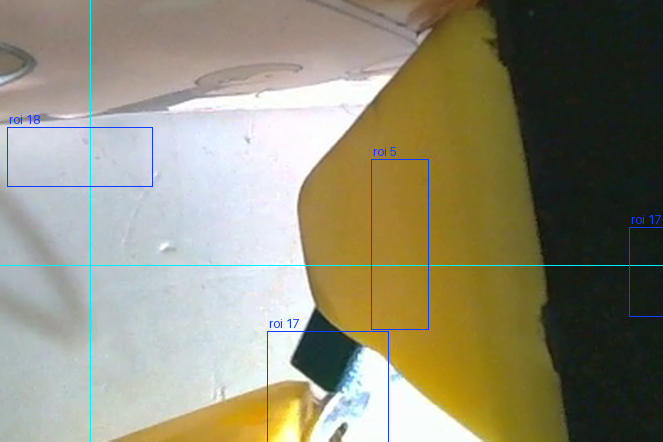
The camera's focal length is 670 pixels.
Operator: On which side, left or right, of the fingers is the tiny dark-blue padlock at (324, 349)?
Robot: left
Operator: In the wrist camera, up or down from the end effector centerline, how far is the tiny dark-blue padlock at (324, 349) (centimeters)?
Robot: 1.5 up
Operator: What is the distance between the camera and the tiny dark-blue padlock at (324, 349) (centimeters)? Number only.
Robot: 8.2
